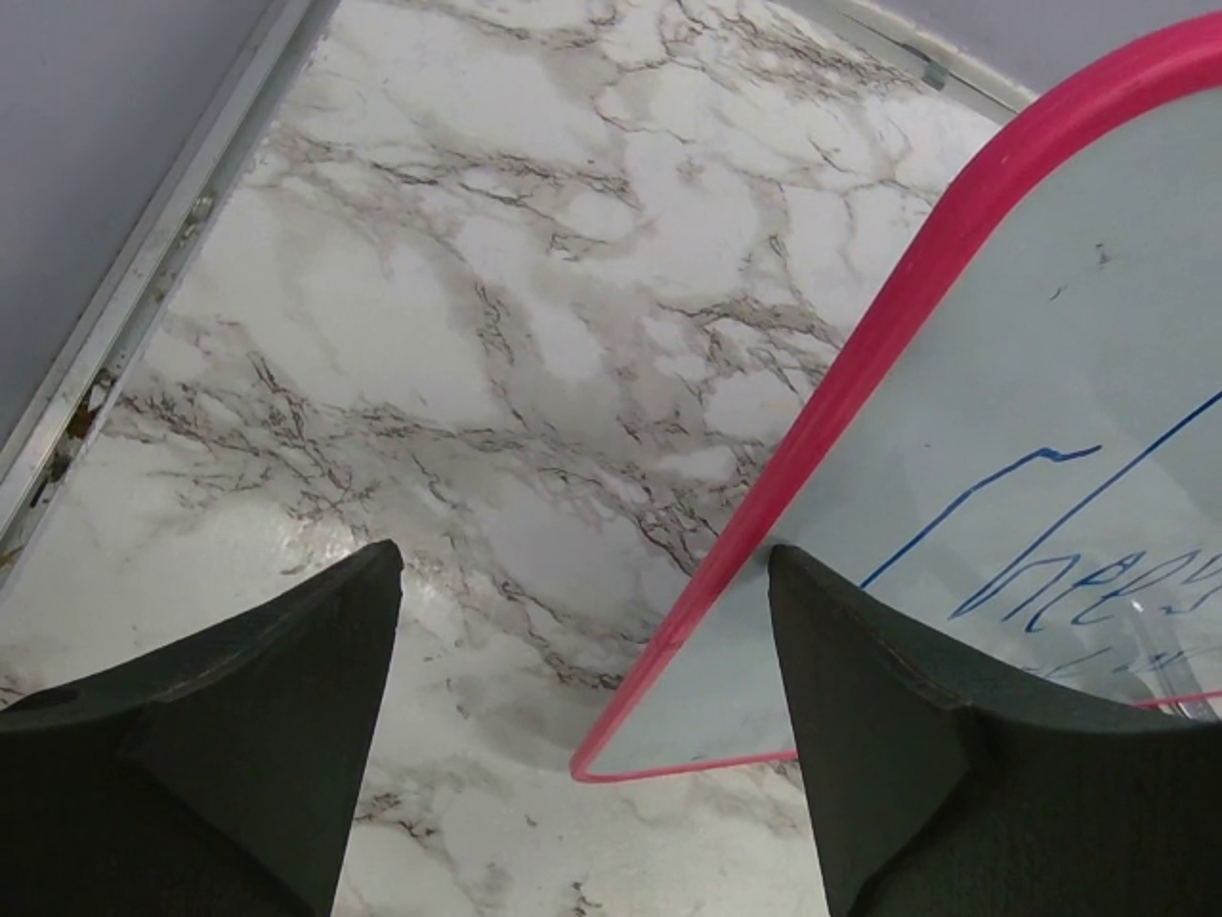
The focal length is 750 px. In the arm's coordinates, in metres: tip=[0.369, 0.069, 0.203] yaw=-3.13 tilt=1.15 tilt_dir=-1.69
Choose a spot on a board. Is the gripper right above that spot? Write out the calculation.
Board: at (999, 459)
Spot straight below the gripper: (479, 618)
Error right in the picture ≈ 0.066 m
Error up in the picture ≈ 0.016 m
Picture right, in the arm's axes = (cos(yaw), sin(yaw)) = (cos(-3.13), sin(-3.13)) = (-1.000, -0.012)
Picture up, in the arm's axes = (-sin(yaw), cos(yaw)) = (0.012, -1.000)
Move = error right × picture right + error up × picture up = 0.066 × (-1.000, -0.012) + 0.016 × (0.012, -1.000) = (-0.066, -0.017) m
New position = tip + move = (0.369, 0.069) + (-0.066, -0.017) = (0.303, 0.052) m
Length of the move = √((-0.066)² + (-0.017)²) = 0.068 m
Lined up (within 0.02 m)? 0.068 ≥ 0.02, so no
